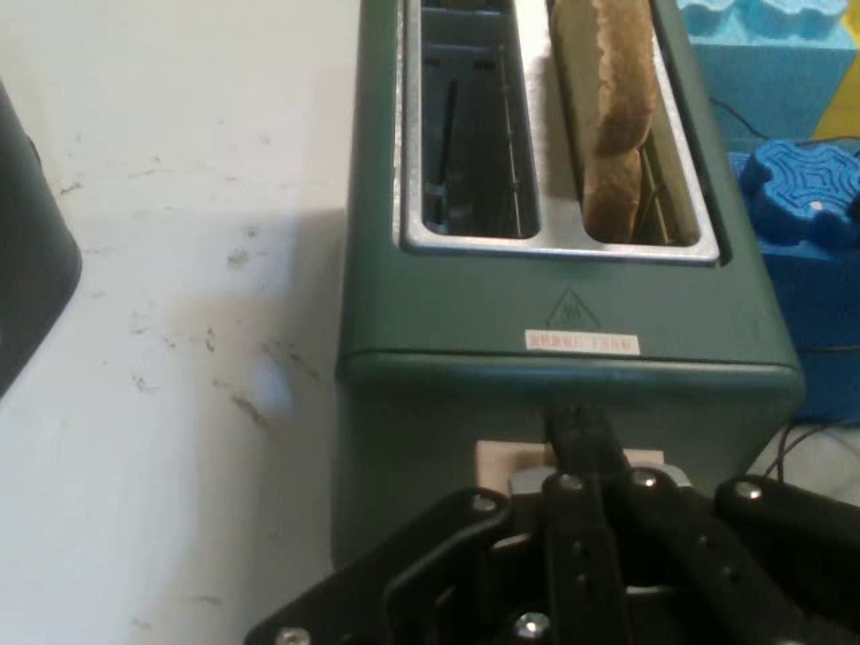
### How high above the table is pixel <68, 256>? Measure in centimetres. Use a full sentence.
Pixel <68, 256> is 1.9 centimetres above the table.

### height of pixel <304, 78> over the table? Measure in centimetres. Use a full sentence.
Measured up from the table, pixel <304, 78> is at 0.0 centimetres.

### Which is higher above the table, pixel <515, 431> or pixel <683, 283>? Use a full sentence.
The one that's higher is pixel <683, 283>.

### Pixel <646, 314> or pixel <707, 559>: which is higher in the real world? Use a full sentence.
The one that's higher is pixel <707, 559>.

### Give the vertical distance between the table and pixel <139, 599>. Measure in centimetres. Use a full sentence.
Pixel <139, 599> is 0.0 centimetres above the table.

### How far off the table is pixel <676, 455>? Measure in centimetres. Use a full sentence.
Measured up from the table, pixel <676, 455> is at 12.1 centimetres.

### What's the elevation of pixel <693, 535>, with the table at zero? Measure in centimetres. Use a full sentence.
Pixel <693, 535> is 21.5 centimetres above the table.

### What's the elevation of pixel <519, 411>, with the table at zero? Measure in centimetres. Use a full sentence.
Relative to the table, the height of pixel <519, 411> is 14.2 centimetres.

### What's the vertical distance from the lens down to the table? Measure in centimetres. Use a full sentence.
The camera is 32.5 centimetres above the table.

